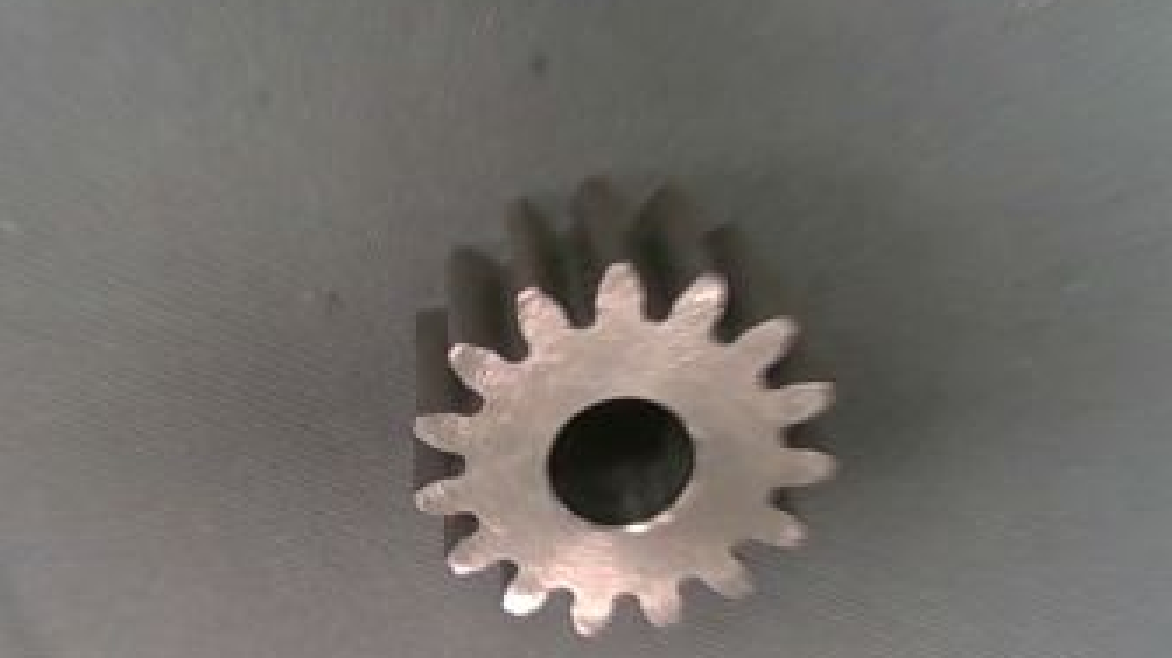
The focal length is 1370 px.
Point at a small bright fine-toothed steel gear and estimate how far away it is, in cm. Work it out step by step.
Position in the image: (620, 449)
Edges: (477, 254), (734, 595)
Size in the image = sqrt((734 - 477)**2 + (595 - 254)**2) = 427 px
Real size ~ 4.8 cm
Distance = focal length * real size / size in the image = 1370 * 4.8 / 427 = 15.4 cm
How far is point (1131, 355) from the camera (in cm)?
16.6
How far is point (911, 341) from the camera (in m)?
0.164
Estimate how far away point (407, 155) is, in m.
0.150
